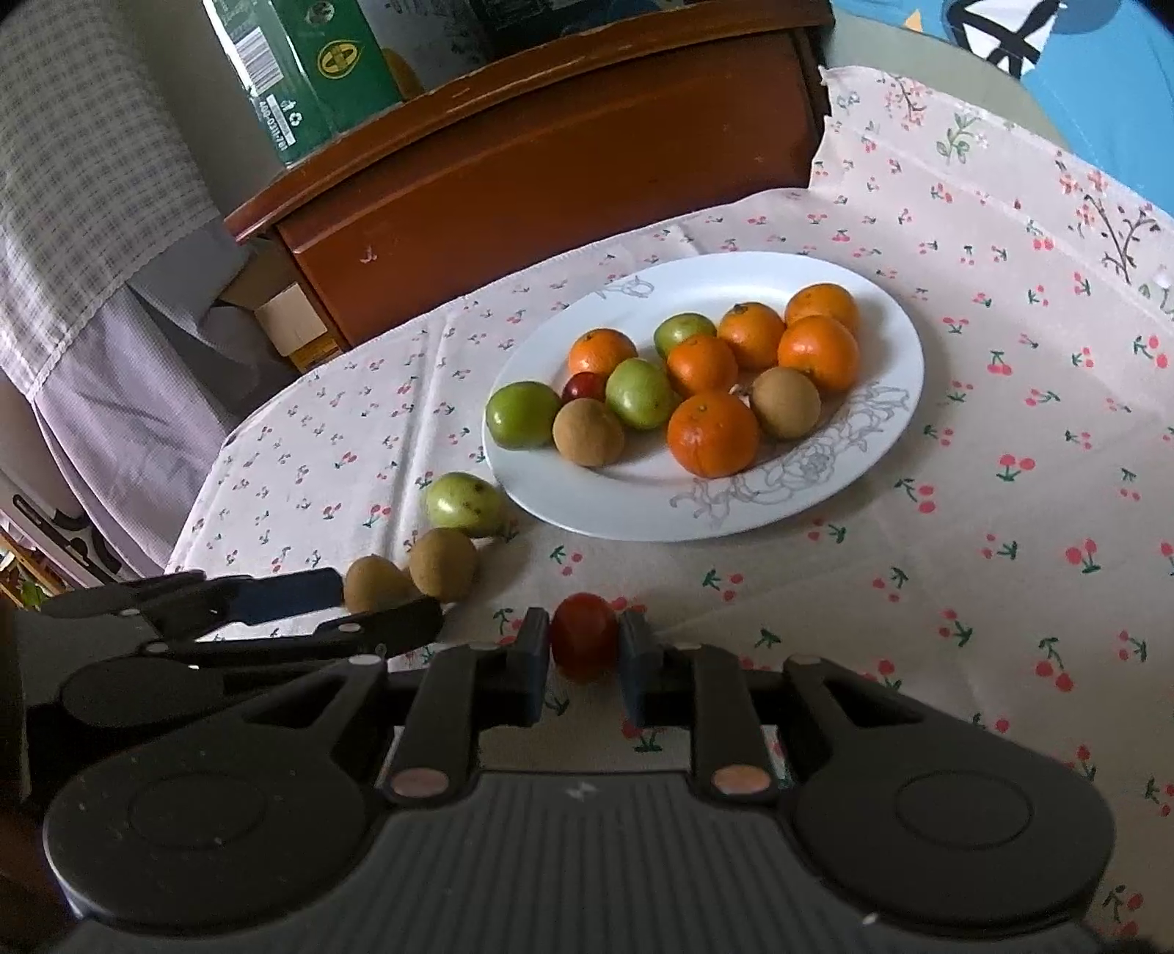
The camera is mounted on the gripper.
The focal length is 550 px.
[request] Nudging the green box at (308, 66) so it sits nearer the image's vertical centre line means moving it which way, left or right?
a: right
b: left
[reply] a
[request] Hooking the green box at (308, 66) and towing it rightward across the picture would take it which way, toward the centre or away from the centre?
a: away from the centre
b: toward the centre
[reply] b
